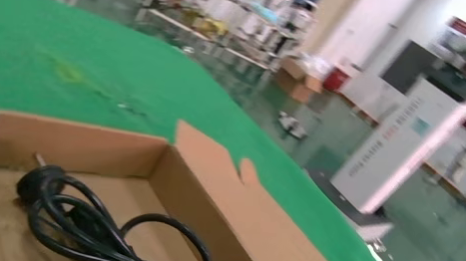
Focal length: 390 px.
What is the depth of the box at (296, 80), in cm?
554.2
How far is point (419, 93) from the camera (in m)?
2.237
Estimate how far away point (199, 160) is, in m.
0.441
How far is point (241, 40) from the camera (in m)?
5.389
